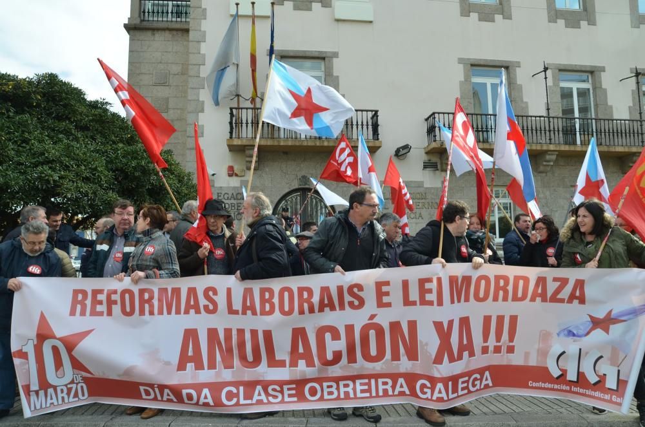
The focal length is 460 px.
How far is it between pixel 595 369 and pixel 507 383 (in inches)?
27.0

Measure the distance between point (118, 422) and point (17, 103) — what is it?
604 cm

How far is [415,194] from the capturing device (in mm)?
12477

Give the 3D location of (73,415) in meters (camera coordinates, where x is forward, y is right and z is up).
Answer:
(3.68, -2.00, -1.62)

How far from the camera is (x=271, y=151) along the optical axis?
12.1 m

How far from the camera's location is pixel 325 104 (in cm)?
551

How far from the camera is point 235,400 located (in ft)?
11.9

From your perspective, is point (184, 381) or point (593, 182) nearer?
point (184, 381)

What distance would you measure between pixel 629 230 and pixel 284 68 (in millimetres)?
4547

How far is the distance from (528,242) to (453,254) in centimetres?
202

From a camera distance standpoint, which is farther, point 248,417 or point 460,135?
point 460,135

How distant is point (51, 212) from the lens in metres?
5.45

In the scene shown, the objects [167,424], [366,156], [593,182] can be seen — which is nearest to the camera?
[167,424]

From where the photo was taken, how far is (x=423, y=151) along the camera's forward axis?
12539 mm

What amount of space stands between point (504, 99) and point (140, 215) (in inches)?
162

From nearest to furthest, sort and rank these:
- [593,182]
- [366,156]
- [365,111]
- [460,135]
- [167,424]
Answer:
[167,424] → [460,135] → [593,182] → [366,156] → [365,111]

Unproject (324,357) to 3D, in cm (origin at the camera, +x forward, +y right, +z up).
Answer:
(373, 1, -117)

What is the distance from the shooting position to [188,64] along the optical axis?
43.8ft

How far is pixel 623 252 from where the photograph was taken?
3953 mm

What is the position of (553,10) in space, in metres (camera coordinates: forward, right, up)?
(13.46, 6.78, 5.96)

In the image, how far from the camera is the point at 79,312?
3793mm

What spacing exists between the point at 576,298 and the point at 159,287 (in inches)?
137

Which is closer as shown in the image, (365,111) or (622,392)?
(622,392)
